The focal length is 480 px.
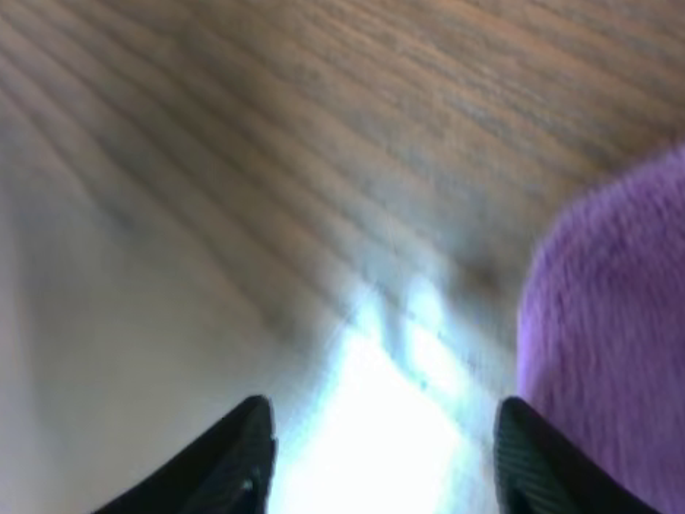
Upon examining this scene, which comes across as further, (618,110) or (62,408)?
(62,408)

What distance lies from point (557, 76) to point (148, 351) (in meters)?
0.165

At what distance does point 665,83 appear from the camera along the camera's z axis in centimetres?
9.6

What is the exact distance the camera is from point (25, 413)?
231mm

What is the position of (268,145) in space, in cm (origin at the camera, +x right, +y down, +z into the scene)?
(-2.2, -3.4, 14.6)

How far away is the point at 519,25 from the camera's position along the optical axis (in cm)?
10.8

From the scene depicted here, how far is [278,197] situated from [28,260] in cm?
13.2

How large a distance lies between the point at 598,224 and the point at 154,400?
0.167 metres

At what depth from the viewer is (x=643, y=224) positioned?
0.101 metres

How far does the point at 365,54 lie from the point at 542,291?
3.05 inches

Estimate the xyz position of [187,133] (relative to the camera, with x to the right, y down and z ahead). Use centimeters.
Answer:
(-5.0, -4.1, 16.0)

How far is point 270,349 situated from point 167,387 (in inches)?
2.08

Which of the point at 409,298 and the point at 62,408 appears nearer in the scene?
the point at 409,298

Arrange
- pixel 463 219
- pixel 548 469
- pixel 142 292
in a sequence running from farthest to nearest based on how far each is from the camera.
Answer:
pixel 142 292
pixel 463 219
pixel 548 469

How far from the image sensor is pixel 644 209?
0.329ft

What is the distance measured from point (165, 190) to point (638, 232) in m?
0.145

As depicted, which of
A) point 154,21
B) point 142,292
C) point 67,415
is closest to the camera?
point 154,21

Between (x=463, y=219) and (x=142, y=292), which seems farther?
(x=142, y=292)

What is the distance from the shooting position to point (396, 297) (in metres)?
0.133

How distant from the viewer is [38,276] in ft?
0.690

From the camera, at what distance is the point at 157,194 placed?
171mm

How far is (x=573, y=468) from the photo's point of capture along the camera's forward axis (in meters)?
0.063

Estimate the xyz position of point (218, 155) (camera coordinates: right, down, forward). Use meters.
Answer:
(-0.039, -0.033, 0.156)
